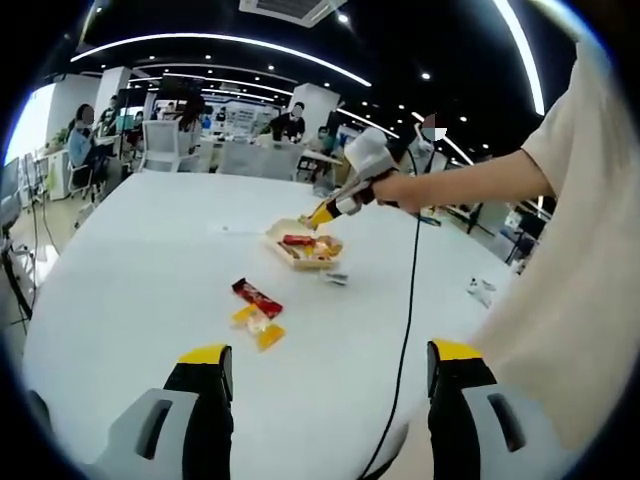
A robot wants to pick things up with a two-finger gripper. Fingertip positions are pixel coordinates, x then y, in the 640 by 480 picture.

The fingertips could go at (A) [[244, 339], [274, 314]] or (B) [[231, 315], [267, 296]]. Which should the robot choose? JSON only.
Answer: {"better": "A", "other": "slips"}

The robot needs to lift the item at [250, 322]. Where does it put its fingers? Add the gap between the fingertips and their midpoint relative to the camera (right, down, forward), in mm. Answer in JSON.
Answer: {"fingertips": [[246, 338], [271, 315]], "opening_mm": 65, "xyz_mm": [-104, 124, 306]}

